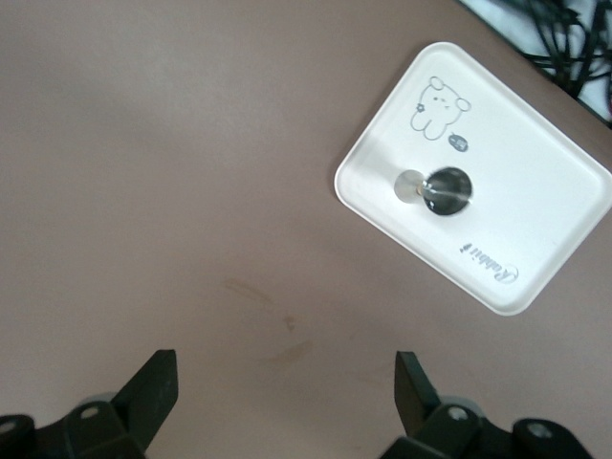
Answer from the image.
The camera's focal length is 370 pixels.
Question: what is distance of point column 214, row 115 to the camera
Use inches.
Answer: 17.0

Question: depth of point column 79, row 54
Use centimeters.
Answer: 41.1

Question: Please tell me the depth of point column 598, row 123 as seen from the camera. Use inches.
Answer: 17.8

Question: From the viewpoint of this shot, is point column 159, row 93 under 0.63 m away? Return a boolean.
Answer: True

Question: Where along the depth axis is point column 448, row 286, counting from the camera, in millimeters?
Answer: 484

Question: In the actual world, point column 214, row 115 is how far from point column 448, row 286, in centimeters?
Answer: 36.3

